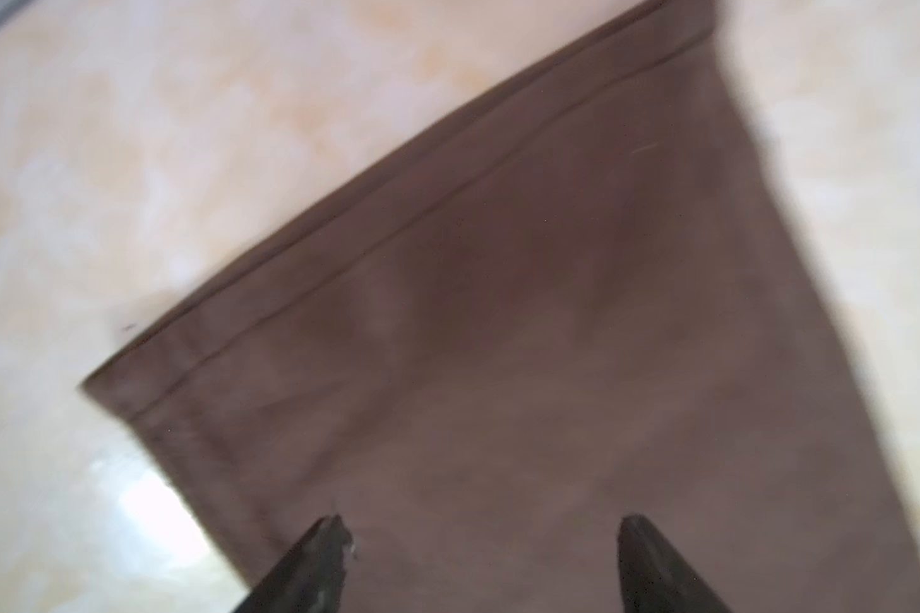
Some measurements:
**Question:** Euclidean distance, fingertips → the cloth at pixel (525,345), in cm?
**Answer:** 6.0

